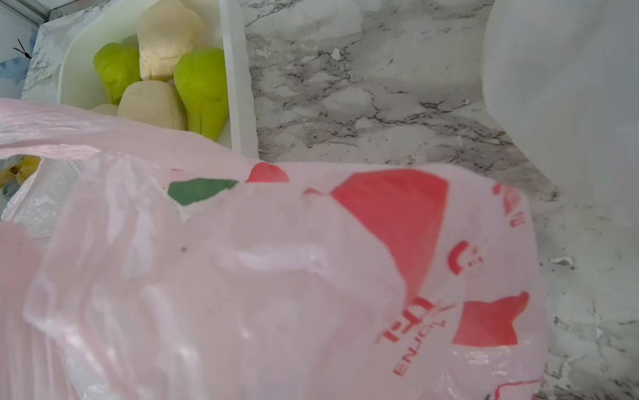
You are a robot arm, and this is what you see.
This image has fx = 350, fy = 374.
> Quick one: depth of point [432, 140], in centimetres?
29.5 cm.
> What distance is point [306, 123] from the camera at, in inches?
13.2 in.
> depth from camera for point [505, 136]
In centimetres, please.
27.9 cm.
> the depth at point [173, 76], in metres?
0.363 m.
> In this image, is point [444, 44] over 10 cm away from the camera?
Yep.
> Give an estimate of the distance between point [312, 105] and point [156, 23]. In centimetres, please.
18.1 cm.
